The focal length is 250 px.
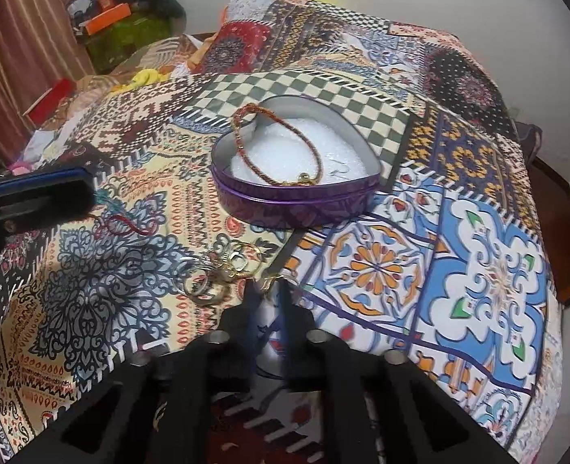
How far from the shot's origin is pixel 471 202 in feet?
0.53

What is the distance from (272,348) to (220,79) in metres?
0.26

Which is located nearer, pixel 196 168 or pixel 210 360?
pixel 210 360

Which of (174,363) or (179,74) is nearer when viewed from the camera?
(174,363)

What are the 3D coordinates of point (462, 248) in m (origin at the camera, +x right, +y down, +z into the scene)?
(0.122, 0.012, 0.139)

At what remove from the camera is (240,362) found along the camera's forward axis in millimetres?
71

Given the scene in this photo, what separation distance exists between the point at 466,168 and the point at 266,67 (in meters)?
0.42

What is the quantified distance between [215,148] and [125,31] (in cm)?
158.6

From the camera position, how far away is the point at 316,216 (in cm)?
14.3

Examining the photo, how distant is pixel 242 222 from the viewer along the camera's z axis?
0.15m

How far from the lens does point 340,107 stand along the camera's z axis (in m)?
0.21

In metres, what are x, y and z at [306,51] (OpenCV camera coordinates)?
(0.053, -0.363, 0.411)

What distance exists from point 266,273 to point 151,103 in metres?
0.24

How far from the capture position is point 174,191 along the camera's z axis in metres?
0.16

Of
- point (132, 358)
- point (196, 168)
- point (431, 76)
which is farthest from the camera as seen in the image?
point (431, 76)

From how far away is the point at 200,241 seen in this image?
140 millimetres

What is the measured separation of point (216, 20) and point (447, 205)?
1.70 metres

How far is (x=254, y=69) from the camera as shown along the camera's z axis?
43.7 centimetres

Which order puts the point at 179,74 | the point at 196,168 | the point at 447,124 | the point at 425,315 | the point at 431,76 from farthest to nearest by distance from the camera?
1. the point at 179,74
2. the point at 431,76
3. the point at 447,124
4. the point at 196,168
5. the point at 425,315

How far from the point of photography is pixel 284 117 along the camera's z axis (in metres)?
0.17

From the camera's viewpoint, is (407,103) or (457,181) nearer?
(457,181)

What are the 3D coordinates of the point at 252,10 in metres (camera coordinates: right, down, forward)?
(-0.061, -0.530, 0.424)

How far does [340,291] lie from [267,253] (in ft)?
0.15
